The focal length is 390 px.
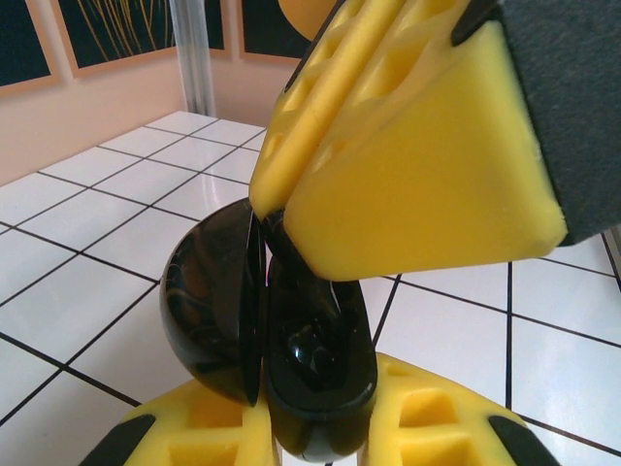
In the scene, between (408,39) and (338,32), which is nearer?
(408,39)

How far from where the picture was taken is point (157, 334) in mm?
304

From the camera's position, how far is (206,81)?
0.742 m

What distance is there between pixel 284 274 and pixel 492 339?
28.7 centimetres

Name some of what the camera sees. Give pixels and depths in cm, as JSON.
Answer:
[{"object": "glossy black charging case", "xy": [320, 373], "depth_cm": 6.4}]

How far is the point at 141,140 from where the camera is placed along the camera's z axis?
0.617 meters

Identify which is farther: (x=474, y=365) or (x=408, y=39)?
(x=474, y=365)

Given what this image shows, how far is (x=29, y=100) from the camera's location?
49.0cm

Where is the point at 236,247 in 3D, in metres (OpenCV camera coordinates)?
(-0.013, 0.002, 0.068)

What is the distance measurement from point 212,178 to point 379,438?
0.497 meters

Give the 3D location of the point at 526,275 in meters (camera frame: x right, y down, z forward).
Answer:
(0.216, 0.040, 0.378)

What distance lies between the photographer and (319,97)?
74mm

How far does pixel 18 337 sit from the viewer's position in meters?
0.297

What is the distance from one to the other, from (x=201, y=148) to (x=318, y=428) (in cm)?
59.0

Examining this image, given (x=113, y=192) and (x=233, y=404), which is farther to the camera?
(x=113, y=192)

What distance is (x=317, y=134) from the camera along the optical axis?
7.5 cm

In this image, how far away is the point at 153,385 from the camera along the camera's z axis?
268mm

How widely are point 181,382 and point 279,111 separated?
0.788ft
